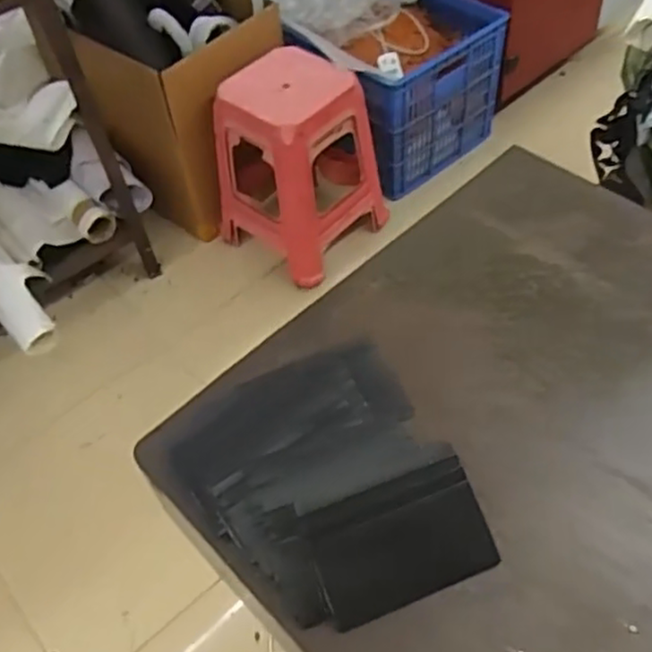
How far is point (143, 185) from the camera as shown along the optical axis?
182.3 cm

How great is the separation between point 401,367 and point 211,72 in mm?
1404

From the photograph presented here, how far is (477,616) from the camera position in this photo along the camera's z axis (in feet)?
1.261

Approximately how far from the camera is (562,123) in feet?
7.129

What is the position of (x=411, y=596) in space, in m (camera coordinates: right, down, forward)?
(0.049, 0.154, 0.394)

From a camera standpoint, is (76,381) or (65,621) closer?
(65,621)

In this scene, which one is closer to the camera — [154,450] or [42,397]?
[154,450]

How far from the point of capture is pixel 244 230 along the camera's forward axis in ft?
6.387

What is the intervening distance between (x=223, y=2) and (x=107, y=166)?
527 millimetres

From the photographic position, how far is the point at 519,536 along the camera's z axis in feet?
1.324

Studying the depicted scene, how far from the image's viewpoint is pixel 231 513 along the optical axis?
1.371 feet

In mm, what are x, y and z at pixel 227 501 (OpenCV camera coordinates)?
(-60, 107, 420)

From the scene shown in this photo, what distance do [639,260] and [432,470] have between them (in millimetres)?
259

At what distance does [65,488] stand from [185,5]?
120.5cm

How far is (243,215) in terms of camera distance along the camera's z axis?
191.5cm

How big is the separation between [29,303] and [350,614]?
140.4 cm

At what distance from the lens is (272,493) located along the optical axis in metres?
0.405

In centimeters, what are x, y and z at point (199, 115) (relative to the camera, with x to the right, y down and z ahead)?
(-31.6, -52.6, 172.2)

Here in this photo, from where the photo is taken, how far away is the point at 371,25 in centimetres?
190.2

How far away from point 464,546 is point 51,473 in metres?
1.433

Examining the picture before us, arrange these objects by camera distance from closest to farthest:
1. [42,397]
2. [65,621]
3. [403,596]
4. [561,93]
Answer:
[403,596] < [65,621] < [42,397] < [561,93]

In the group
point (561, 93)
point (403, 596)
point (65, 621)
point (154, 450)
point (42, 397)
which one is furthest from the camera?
point (561, 93)

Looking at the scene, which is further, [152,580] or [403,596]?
[152,580]
